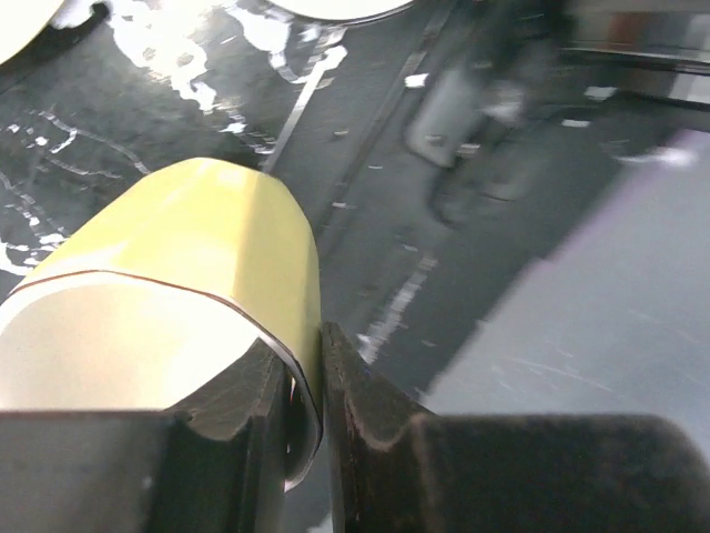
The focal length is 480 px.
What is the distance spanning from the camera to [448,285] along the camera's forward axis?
286 mm

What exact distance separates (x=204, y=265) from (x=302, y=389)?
0.037 metres

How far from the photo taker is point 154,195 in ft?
0.459

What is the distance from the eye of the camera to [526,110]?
0.246 metres

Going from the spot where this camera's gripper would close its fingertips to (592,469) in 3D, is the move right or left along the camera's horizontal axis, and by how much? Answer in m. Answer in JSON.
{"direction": "right", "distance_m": 0.031}

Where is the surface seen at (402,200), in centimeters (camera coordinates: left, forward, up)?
(-2.5, 26.2, 3.6)

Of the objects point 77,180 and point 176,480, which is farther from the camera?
point 77,180

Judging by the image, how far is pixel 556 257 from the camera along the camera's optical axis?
0.940 feet

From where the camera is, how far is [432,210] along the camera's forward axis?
0.871 ft

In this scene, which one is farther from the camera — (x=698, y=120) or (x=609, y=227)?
(x=609, y=227)

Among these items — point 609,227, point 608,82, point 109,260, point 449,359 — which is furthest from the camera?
point 449,359

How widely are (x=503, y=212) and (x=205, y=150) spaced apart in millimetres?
162

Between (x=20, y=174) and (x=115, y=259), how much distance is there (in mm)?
181

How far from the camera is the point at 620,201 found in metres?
0.276

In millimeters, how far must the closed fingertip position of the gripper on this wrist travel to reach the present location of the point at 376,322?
148

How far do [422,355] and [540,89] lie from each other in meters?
0.163

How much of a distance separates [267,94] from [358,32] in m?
0.051

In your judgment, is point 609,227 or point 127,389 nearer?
point 127,389

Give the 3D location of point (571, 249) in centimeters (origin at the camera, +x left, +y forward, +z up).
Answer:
(-12.4, 28.6, 1.0)

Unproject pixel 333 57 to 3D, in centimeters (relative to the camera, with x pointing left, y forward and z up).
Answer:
(1.1, 22.8, 9.9)

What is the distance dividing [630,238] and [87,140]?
0.301m

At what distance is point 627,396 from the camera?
0.342 m

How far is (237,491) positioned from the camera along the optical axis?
5.1 centimetres

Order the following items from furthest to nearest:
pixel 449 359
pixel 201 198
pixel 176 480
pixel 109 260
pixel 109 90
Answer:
pixel 449 359 → pixel 109 90 → pixel 201 198 → pixel 109 260 → pixel 176 480

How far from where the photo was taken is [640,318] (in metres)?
0.314

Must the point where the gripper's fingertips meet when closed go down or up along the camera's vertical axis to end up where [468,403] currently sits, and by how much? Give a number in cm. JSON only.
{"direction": "down", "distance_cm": 7.3}

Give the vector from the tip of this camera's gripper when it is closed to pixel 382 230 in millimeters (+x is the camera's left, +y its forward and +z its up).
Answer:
(-30, 121, 39)
